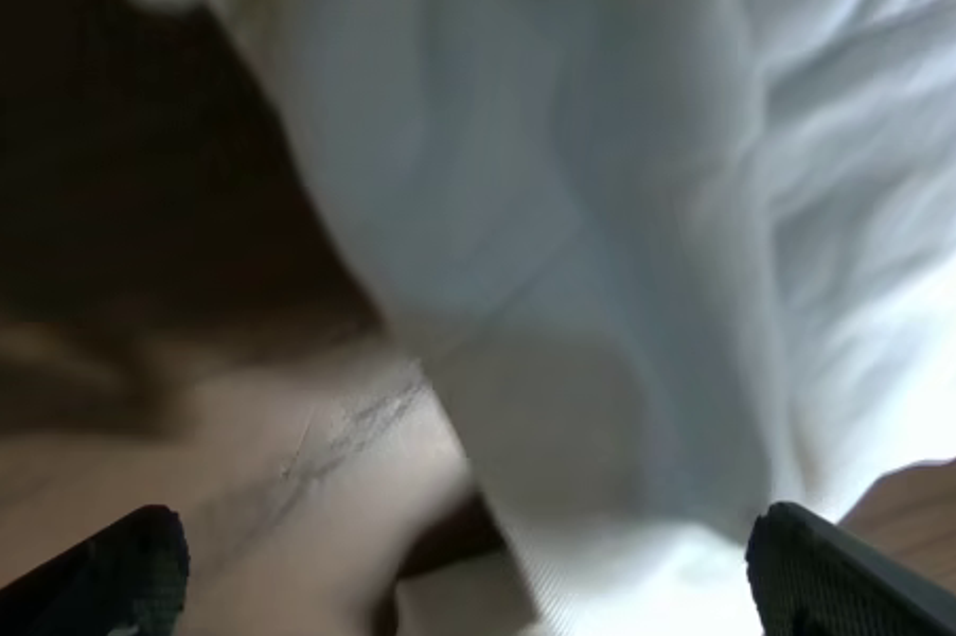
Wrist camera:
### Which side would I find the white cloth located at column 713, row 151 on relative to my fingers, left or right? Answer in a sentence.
It's right for the white cloth.

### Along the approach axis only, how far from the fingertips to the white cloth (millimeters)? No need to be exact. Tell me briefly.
31 millimetres ahead.

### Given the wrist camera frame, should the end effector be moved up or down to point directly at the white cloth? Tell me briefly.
Direction: up.

